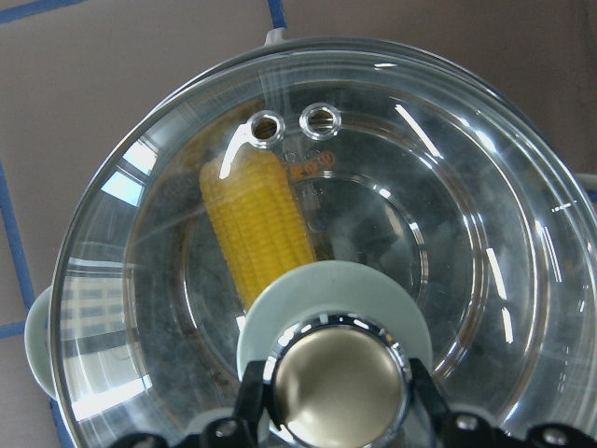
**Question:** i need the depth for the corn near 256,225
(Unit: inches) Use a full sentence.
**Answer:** Looking through the camera, the corn near 256,225 is about 8.8 in away.

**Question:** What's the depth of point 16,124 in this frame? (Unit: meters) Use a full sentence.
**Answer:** In this image, the depth of point 16,124 is roughly 0.331 m.

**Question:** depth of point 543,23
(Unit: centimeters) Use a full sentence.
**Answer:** The z-distance from the camera to point 543,23 is 31.5 cm.

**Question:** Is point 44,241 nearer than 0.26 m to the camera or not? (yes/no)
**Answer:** No.

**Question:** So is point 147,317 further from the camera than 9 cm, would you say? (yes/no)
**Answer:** Yes.

